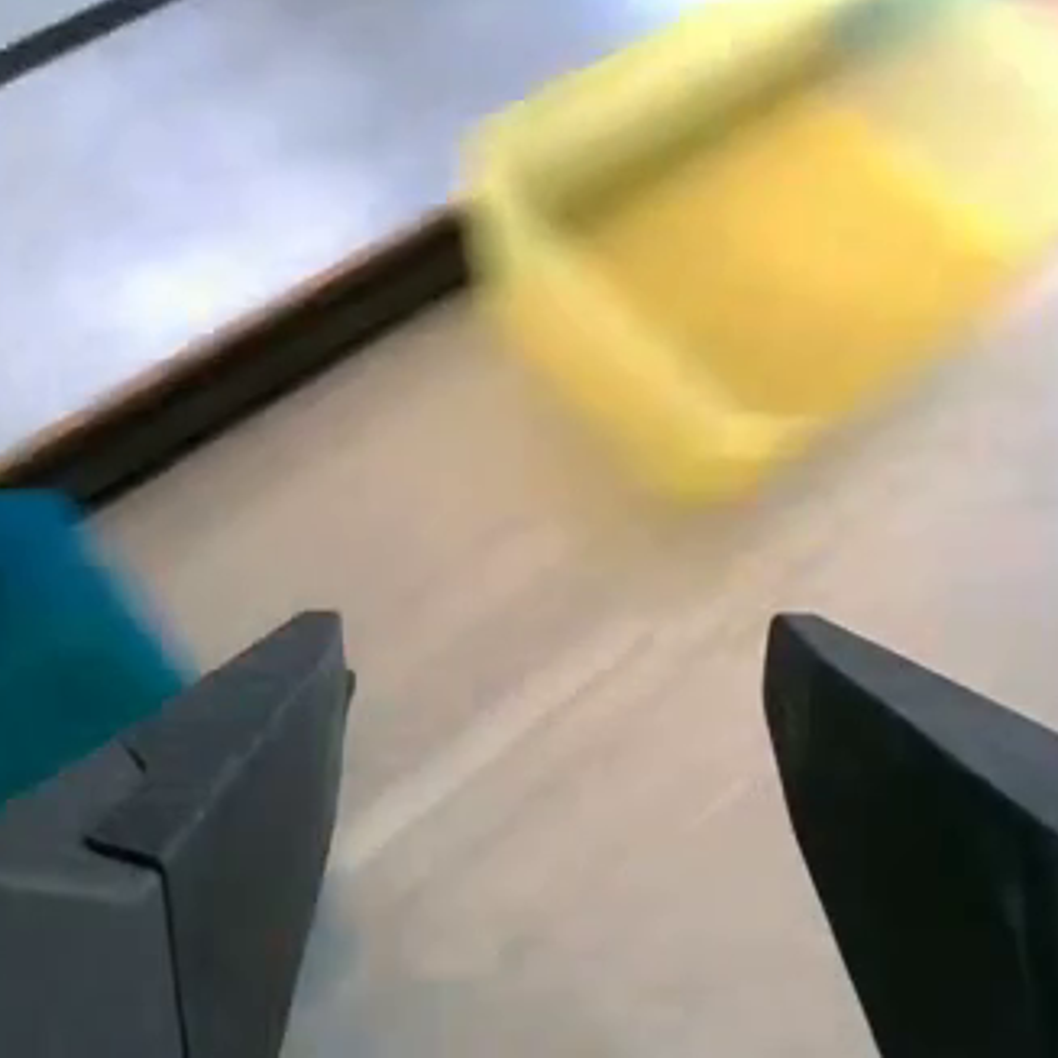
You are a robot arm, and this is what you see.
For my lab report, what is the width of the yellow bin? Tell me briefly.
roughly 13.5 cm
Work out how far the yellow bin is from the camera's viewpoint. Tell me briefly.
That's 37.1 cm.
